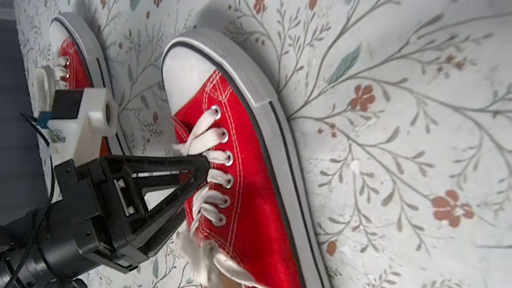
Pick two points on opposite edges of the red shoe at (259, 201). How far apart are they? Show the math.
Actual size ≈ 9.4 cm
Endpoints: (187, 221), (304, 190)
Size in the image = √((304 − 187)² + (221 − 190)²) = 121 px
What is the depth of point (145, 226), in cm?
25.9
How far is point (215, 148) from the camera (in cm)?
27.5
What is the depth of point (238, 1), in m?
0.288
